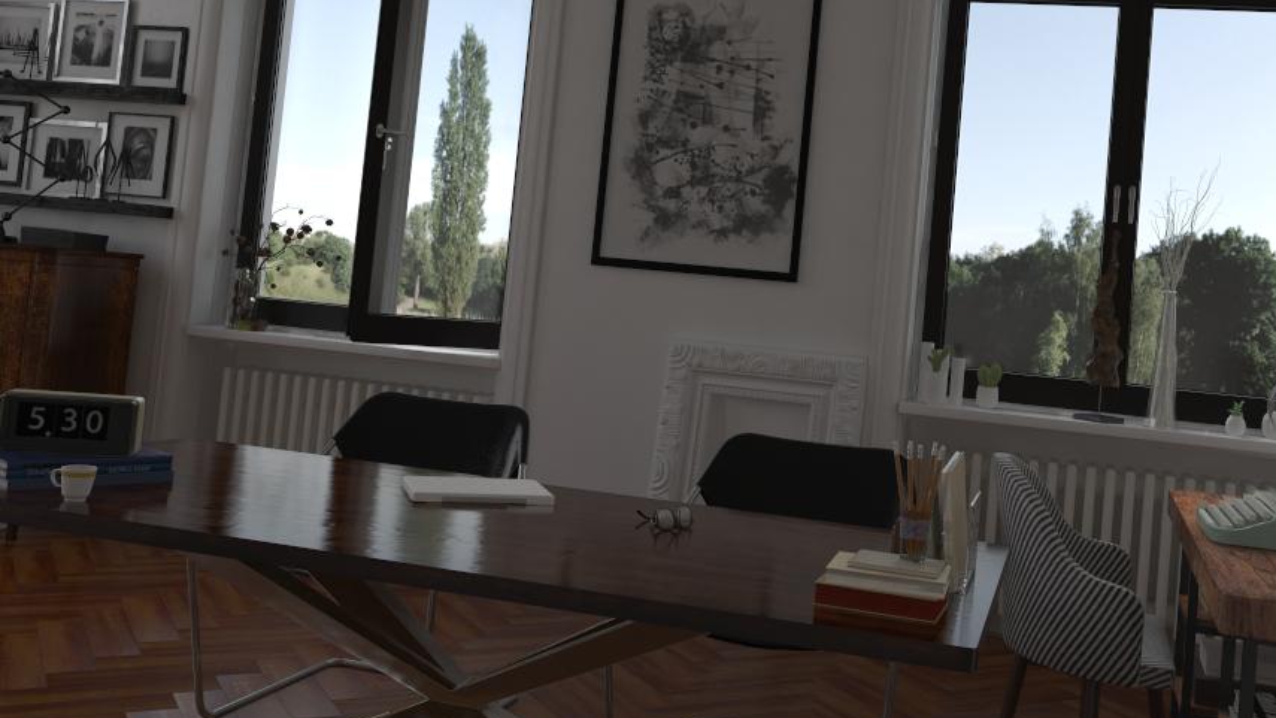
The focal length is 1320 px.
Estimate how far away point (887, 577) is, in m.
2.35
